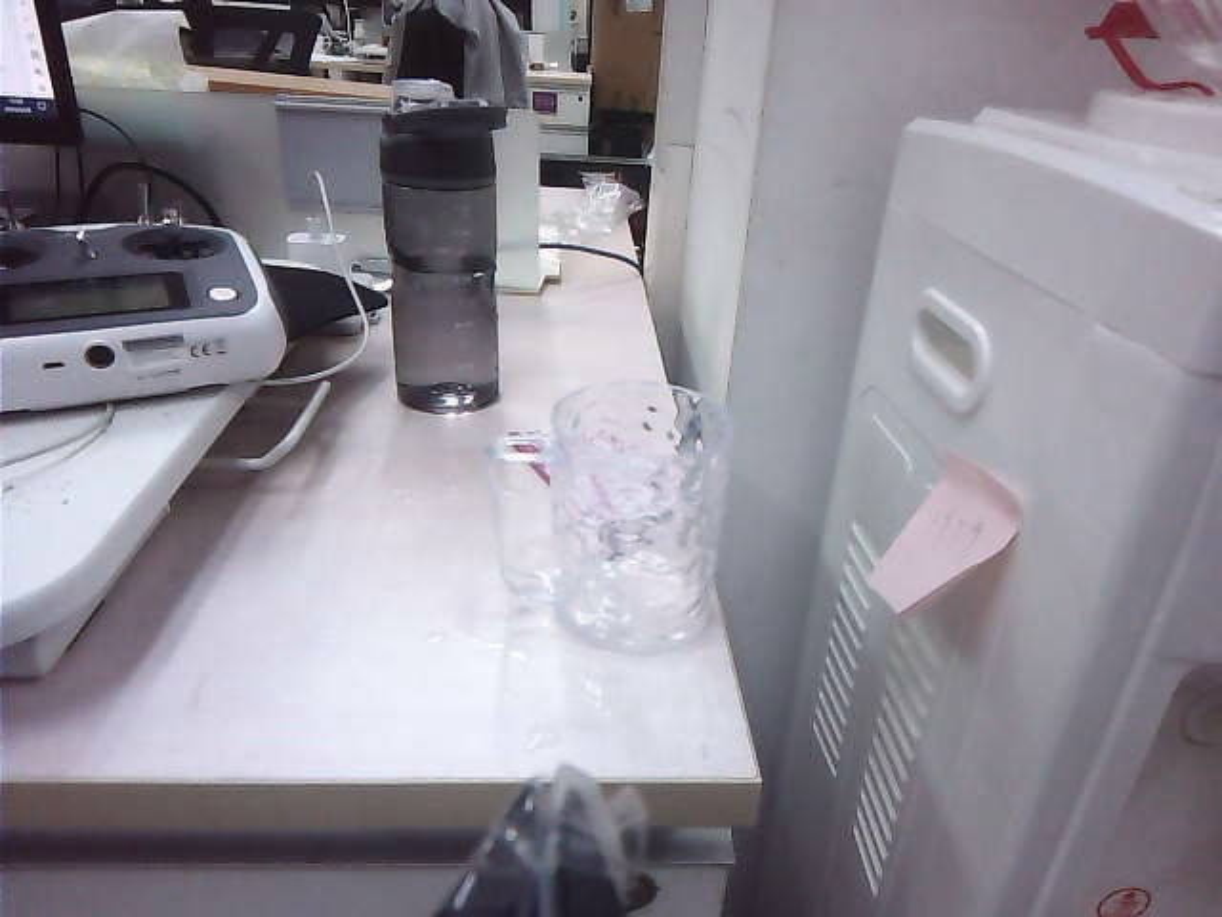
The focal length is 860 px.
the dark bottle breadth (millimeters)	66
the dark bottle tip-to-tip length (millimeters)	194
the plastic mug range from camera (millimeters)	346
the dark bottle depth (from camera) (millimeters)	549
